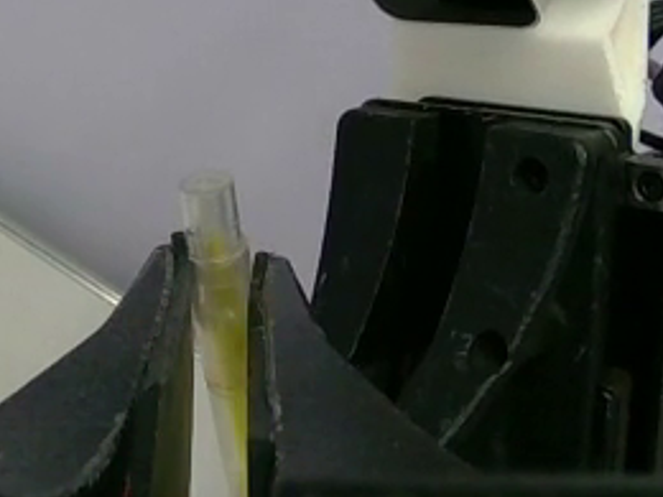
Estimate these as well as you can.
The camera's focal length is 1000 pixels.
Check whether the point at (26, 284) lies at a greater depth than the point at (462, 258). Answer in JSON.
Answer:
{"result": true}
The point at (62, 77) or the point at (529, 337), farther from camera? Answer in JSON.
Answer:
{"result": "point at (62, 77)"}
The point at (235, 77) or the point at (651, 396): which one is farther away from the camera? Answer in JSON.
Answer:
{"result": "point at (235, 77)"}
